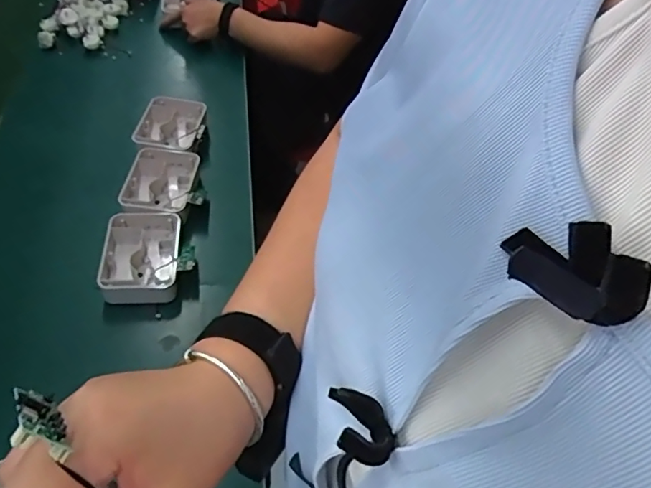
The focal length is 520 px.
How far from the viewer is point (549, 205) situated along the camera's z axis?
178mm

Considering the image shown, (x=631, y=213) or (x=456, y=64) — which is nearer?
(x=631, y=213)

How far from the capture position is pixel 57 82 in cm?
91.4

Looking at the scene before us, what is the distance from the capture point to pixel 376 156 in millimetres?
247

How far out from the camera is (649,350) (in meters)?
0.156

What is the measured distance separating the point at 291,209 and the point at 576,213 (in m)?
0.236

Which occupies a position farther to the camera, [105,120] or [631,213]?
[105,120]

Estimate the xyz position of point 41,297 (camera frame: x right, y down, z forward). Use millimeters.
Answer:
(-484, 90, 864)

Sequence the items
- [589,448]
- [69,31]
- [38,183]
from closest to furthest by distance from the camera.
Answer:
[589,448]
[38,183]
[69,31]

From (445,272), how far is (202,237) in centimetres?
61.2

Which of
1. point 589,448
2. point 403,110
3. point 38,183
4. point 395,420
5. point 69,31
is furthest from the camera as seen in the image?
point 69,31

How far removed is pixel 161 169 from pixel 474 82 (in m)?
0.648

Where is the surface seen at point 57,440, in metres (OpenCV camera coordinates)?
(-0.108, 0.079, 0.209)

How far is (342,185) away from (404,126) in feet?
0.141

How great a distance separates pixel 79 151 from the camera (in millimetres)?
928

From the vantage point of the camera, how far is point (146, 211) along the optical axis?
28.76 inches

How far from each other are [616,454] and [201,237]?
26.41 inches

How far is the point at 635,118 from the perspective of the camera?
166 millimetres

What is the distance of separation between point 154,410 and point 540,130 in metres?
0.206

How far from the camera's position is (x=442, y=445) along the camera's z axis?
0.183m

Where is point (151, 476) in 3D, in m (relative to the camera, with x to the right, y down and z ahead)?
(-0.080, 0.105, 0.242)

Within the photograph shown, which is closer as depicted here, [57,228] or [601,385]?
[601,385]

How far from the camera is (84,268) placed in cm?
92.3
